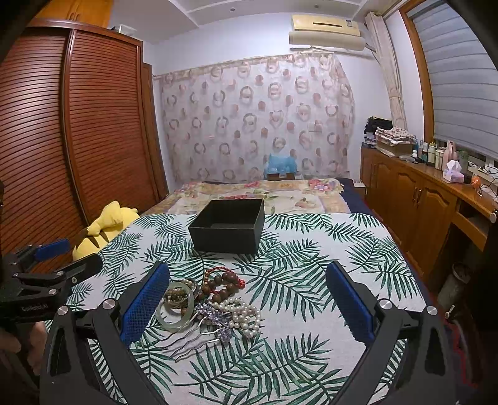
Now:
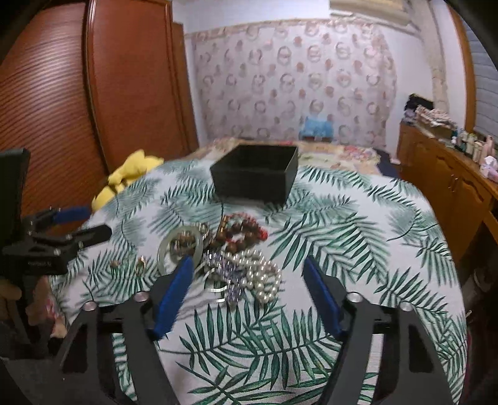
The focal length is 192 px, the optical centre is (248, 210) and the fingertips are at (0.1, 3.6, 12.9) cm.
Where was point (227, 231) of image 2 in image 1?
[211, 283]
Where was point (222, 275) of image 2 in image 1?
[213, 320]
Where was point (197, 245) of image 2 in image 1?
[189, 299]
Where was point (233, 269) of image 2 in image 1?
[221, 314]
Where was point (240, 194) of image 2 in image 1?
[216, 249]
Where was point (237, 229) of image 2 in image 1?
[218, 281]
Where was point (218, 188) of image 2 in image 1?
[196, 245]
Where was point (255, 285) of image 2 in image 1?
[241, 325]
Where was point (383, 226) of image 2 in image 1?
[343, 261]
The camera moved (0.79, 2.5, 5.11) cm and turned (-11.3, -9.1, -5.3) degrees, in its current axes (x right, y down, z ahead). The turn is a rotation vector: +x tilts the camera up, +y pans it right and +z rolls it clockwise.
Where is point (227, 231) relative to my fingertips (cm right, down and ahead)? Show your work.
In image 1: (211, 283)
Lens distortion: too large to triangulate
Estimated depth ≈ 25.0 cm
Right of the camera = (x − centre x) × depth ÷ focal length = (227 − 248) × 25.0 ÷ 192 = -2.7 cm
Down from the camera = (y − centre y) × depth ÷ focal length = (231 − 210) × 25.0 ÷ 192 = 2.7 cm
From the fingertips = (right, down, depth) − fingertips = (-2.7, 2.7, 25.0) − (0.1, 3.6, 12.9) = (-2.8, -0.9, 12.1) cm
Is that point where the fingertips would close? no
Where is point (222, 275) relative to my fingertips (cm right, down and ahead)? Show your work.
In image 1: (213, 320)
Lens distortion: too large to triangulate
Estimated depth ≈ 18.6 cm
Right of the camera ≈ -2.6 cm
Down from the camera ≈ 6.6 cm
From the fingertips = (right, down, depth) − fingertips = (-2.6, 6.6, 18.6) − (0.1, 3.6, 12.9) = (-2.7, 3.0, 5.7) cm
Is that point where the fingertips would close? no
